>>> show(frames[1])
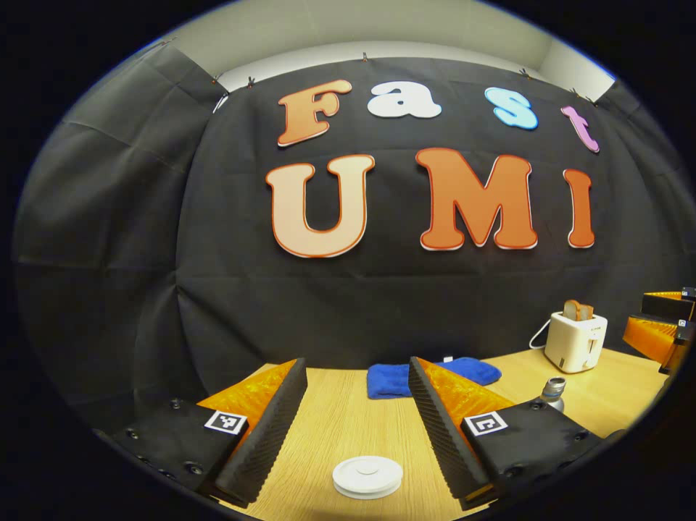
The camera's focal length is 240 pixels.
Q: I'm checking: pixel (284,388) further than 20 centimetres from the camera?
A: No
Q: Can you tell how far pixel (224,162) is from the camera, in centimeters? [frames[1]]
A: 67.7 centimetres
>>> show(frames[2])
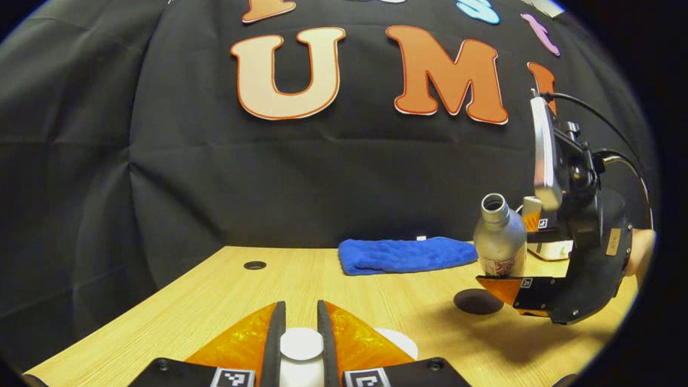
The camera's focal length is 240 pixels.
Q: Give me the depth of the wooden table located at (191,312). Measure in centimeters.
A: 28.9 centimetres
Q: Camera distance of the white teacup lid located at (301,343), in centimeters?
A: 8.9 centimetres
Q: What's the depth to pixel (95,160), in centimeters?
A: 35.0 centimetres
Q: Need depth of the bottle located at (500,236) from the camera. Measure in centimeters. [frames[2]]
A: 22.7 centimetres
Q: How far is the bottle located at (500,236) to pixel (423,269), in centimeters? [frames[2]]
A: 29.9 centimetres
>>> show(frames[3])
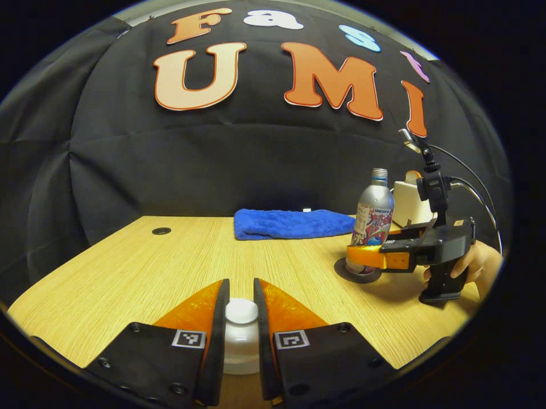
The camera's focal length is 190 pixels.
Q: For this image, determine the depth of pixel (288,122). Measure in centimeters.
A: 51.8 centimetres
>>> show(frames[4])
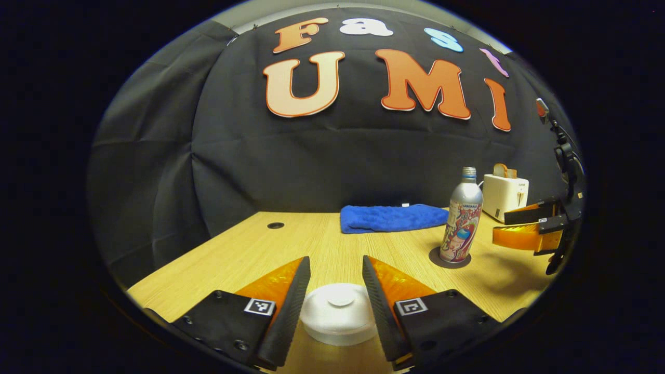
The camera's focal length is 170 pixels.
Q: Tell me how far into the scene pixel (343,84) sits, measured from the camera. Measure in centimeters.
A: 47.9 centimetres
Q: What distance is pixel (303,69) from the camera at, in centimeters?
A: 47.9 centimetres
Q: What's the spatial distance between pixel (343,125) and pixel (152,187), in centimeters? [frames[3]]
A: 69.1 centimetres
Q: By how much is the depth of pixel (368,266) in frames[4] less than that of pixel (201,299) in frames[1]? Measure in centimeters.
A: 51.3 centimetres
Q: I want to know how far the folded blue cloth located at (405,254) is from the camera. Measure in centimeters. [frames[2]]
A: 54.8 centimetres
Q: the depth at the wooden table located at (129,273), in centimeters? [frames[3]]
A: 22.2 centimetres
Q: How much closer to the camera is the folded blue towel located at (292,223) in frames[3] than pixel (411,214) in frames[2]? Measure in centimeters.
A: 19.6 centimetres
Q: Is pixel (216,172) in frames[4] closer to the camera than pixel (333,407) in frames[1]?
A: No
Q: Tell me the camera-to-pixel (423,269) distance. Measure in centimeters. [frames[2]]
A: 49.4 centimetres
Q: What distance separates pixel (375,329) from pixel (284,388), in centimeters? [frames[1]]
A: 56.5 centimetres
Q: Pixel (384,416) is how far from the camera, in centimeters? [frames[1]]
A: 38.0 centimetres
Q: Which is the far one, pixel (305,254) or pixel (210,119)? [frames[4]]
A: Pixel (210,119)
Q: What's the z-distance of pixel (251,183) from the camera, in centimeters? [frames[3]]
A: 58.0 centimetres
